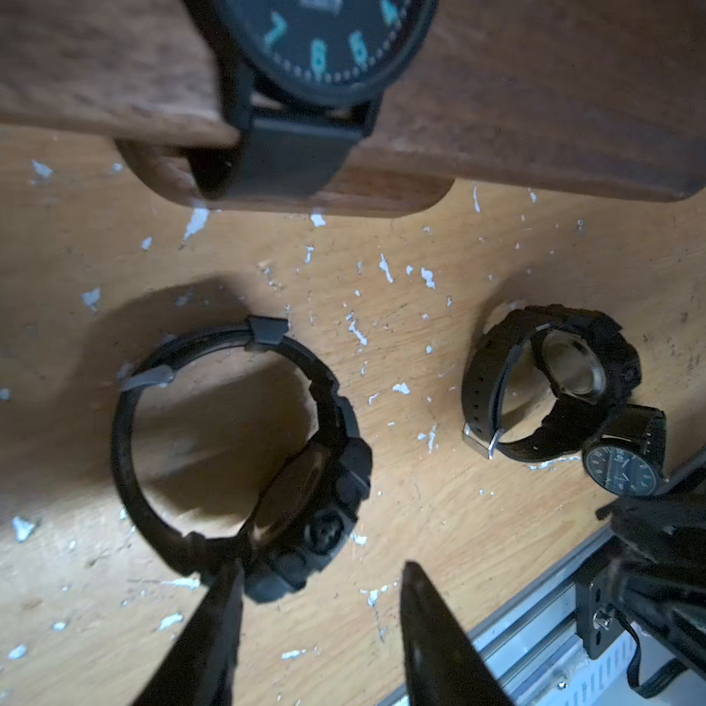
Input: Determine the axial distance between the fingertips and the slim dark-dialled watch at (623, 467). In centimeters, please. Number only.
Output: 13.2
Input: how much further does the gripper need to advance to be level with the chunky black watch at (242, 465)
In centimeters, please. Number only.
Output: 5.8
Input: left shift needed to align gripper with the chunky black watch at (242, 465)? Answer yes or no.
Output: yes
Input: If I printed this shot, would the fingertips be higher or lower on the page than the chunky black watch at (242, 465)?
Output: lower
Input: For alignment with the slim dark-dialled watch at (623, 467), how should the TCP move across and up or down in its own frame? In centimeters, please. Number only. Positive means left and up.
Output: [-19.7, -8.3]
